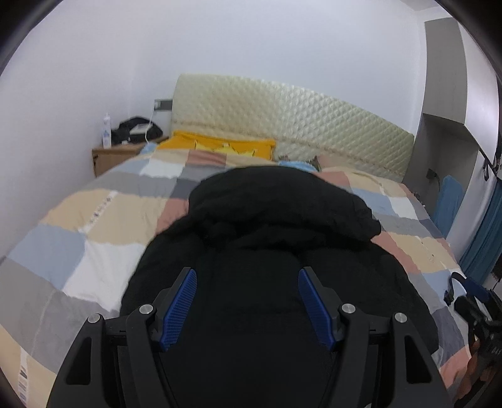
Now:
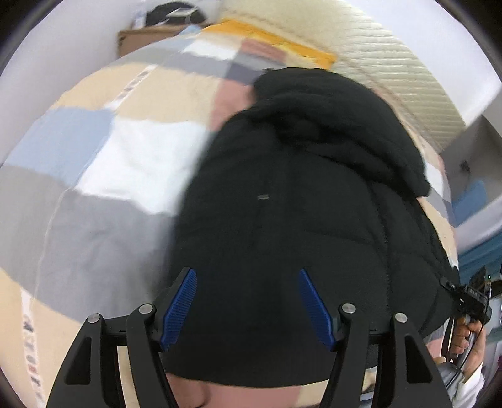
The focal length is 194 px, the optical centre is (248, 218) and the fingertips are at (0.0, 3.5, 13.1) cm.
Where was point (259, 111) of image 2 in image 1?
[176, 227]
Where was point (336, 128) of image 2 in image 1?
[246, 219]
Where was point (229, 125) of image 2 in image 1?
[154, 242]
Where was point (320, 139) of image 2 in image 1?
[238, 233]
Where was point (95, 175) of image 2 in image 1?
[74, 283]
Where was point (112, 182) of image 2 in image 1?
[85, 289]
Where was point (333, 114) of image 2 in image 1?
[239, 208]
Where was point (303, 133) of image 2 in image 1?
[222, 233]
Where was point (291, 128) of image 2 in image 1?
[208, 233]
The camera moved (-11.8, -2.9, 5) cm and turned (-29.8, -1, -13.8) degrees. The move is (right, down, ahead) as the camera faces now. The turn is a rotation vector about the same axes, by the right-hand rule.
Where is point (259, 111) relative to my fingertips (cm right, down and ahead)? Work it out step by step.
Match in image 1: (176, 227)
Lens distortion: too large to triangulate
Estimated depth ≈ 24.7 cm
Right of the camera ≈ 1.7 cm
Down from the camera ≈ -15.2 cm
From the fingertips = (right, down, depth) - fingertips = (1.7, -15.2, 24.7) - (0.0, 3.5, 13.1) = (1.7, -18.7, 11.6) cm
Is that point where the fingertips would close? no
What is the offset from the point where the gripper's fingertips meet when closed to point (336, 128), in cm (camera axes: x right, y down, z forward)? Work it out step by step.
Match in image 1: (246, 219)
Lens distortion: too large to triangulate
Estimated depth ≈ 26.4 cm
Right of the camera ≈ 14.2 cm
Down from the camera ≈ -14.4 cm
From the fingertips = (right, down, depth) - fingertips = (14.2, -14.4, 26.4) - (0.0, 3.5, 13.1) = (14.2, -17.9, 13.3) cm
Is that point where the fingertips would close? no
